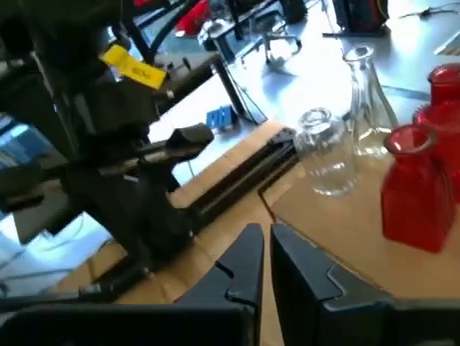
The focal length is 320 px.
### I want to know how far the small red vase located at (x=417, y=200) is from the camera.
Approximately 26.7 centimeters.

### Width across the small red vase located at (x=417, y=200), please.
Around 6.0 centimeters across.

